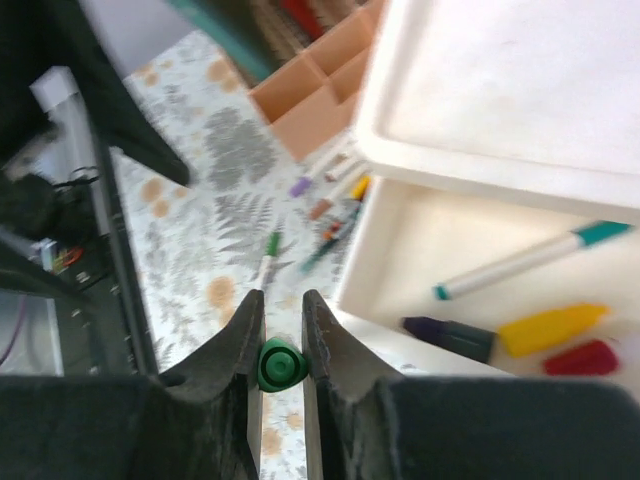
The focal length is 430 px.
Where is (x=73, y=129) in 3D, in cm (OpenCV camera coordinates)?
(-44.9, -20.2, 75.4)

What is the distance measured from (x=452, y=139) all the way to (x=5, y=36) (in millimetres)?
231

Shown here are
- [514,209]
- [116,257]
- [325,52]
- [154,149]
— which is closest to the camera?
[154,149]

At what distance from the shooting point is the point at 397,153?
25.2 centimetres

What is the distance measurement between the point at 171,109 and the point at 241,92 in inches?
5.09

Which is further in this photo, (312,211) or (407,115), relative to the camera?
(312,211)

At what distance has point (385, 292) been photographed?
31.9cm

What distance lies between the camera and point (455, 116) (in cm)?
25.7

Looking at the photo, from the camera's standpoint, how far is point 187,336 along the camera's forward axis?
1.783ft

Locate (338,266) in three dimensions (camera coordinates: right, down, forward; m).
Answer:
(0.021, 0.031, 0.511)

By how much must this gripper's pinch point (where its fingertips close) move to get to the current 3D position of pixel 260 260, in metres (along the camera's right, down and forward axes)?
(-0.064, 0.006, 0.398)

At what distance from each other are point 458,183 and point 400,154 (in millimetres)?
36

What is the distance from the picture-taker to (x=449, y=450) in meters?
0.031

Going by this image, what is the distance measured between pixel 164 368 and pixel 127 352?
66 millimetres

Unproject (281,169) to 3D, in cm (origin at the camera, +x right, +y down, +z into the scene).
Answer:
(-5.3, -9.4, 58.0)

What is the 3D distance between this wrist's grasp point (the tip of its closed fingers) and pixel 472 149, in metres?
0.155

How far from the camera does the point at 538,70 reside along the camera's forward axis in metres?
0.250

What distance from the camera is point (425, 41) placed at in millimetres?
278

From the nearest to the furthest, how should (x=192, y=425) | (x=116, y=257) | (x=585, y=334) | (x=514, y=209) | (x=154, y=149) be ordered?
(x=192, y=425), (x=154, y=149), (x=585, y=334), (x=514, y=209), (x=116, y=257)

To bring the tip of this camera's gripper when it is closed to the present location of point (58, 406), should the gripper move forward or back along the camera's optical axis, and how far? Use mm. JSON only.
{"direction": "back", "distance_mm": 118}

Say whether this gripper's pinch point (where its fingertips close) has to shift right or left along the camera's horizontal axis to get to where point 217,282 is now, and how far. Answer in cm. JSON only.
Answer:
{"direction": "left", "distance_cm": 12.2}

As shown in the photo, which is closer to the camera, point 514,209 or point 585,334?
point 585,334

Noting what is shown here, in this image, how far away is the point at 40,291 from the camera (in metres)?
0.198

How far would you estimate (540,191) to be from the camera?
8.72 inches

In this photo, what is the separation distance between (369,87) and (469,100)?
5.8cm

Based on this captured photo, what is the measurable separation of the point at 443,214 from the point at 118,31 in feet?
2.269
